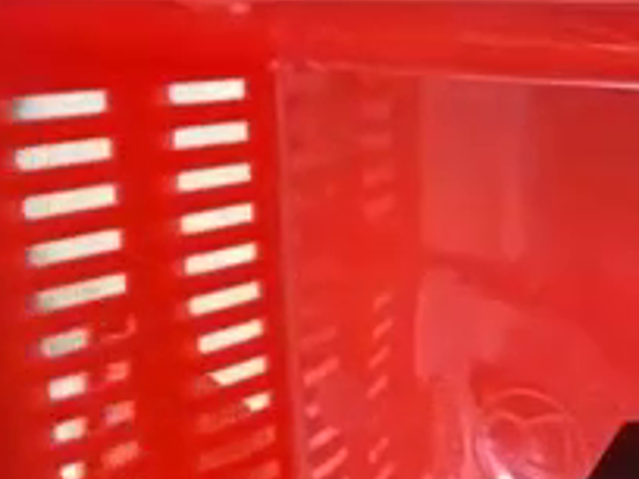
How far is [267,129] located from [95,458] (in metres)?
0.059

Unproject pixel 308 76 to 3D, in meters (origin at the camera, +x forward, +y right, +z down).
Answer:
(0.169, -0.001, -0.026)

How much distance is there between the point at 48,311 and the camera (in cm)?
16.0

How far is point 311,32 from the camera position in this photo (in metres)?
0.155

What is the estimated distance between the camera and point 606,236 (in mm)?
148

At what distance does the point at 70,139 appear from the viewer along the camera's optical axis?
160 millimetres

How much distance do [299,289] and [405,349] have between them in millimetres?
21

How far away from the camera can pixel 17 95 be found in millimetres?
154

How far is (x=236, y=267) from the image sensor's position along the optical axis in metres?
0.176

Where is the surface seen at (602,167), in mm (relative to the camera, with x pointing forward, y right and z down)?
(146, 42, -11)

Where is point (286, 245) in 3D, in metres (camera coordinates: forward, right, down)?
(0.178, -0.004, 0.001)

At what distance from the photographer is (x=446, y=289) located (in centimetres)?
16.6

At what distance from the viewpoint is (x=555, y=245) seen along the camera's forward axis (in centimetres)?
15.3

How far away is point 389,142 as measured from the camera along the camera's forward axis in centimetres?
16.5
